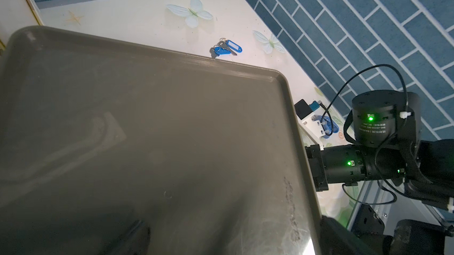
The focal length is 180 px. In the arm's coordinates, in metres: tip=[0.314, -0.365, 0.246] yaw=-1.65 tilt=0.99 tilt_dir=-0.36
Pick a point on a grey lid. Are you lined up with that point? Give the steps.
Grey lid: pixel (127, 133)
Going straight down, the gripper lands at: (218, 220)
Gap right in the picture ~ -0.062 m
Gap up in the picture ~ 0.046 m
Picture right, in the arm's axes = (cos(yaw), sin(yaw)) = (cos(-1.65), sin(-1.65)) = (-0.079, -0.997)
Picture up, in the arm's axes = (-sin(yaw), cos(yaw)) = (0.997, -0.079)
Move = gap right * picture right + gap up * picture up = -0.062 * (-0.079, -0.997) + 0.046 * (0.997, -0.079) = (0.051, 0.058) m
New position = tip + move = (0.314, -0.365) + (0.051, 0.058) = (0.365, -0.307) m
Length of the move = sqrt(0.051**2 + 0.058**2) = 0.077 m
Lined up (within 0.02 m)? 0.077 >= 0.02, so no
